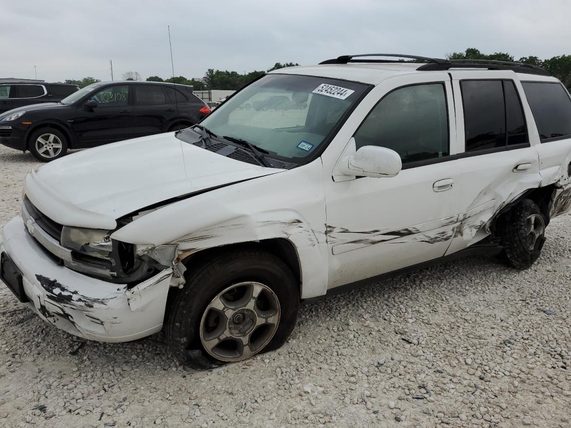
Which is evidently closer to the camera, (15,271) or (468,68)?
(15,271)

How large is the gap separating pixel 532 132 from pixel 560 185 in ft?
2.09

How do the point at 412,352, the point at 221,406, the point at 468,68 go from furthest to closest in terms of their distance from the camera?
the point at 468,68, the point at 412,352, the point at 221,406

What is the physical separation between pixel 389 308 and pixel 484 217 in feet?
3.44

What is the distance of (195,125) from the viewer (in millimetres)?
4150

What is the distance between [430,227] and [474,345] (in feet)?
2.79

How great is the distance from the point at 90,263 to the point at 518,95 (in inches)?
140

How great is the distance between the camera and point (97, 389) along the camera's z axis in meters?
2.80

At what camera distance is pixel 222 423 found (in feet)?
8.45

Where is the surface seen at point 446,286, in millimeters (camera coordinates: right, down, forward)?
(1363, 614, 4229)

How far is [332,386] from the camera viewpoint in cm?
288

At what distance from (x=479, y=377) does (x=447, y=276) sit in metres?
1.52

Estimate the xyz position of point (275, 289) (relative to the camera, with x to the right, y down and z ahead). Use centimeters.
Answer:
(-6, 45, 296)

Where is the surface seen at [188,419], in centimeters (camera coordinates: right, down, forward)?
(-50, 106, 259)

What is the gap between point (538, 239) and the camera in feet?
14.8

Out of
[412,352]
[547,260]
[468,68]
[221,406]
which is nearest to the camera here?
[221,406]

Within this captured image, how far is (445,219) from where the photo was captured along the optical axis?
3621 millimetres

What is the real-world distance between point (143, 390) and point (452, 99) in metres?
2.83

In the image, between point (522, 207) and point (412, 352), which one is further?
point (522, 207)

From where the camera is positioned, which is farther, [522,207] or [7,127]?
[7,127]

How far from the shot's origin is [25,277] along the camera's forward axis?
281 cm

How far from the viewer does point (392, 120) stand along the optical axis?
3330 millimetres

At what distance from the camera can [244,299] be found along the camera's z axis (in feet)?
9.48
